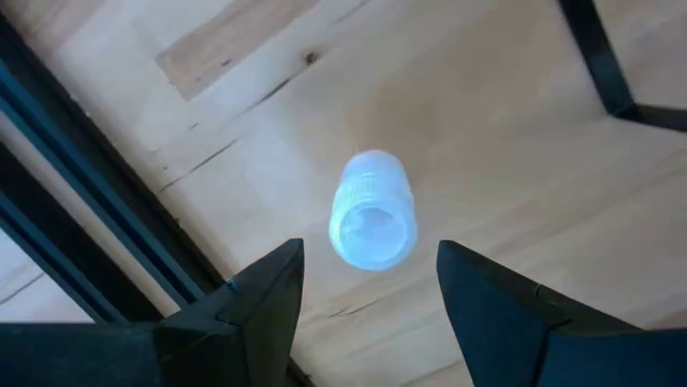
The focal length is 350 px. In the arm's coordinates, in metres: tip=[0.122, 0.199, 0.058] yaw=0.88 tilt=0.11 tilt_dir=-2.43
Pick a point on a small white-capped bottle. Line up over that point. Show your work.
Small white-capped bottle: pixel (371, 210)
Spot straight below the gripper: (378, 240)
Error right in the picture ~ -0.003 m
Error up in the picture ~ 0.009 m
Picture right, in the arm's axes = (cos(yaw), sin(yaw)) = (cos(0.88), sin(0.88)) = (0.637, 0.771)
Picture up, in the arm's axes = (-sin(yaw), cos(yaw)) = (-0.771, 0.637)
Move = error right * picture right + error up * picture up = -0.003 * (0.637, 0.771) + 0.009 * (-0.771, 0.637) = (-0.009, 0.003) m
Goal = tip + move = (0.122, 0.199) + (-0.009, 0.003) = (0.113, 0.202) m
Distance to move = sqrt((-0.009)**2 + 0.003**2) = 0.009 m
Lined up before moving (within 0.02 m)? 0.009 < 0.02, so yes
